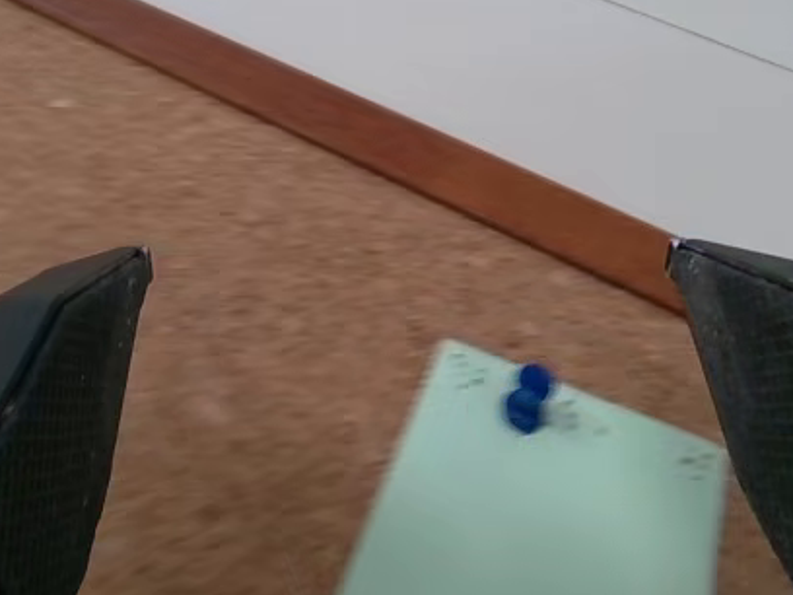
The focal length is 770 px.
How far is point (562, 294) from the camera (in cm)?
14.9
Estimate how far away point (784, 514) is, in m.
0.077
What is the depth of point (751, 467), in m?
0.083
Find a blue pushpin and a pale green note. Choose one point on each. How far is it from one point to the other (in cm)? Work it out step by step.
Blue pushpin: pixel (527, 399), depth: about 12.7 cm
Pale green note: pixel (551, 549), depth: about 11.7 cm
Offset in the image plane: about 2.0 cm
Depth offset = 12.7 - 11.7 = 1.0 cm
Total distance = sqrt(offset in the image plane^2 + depth offset^2) = sqrt(2.0^2 + 1.0^2) = 2.2 cm
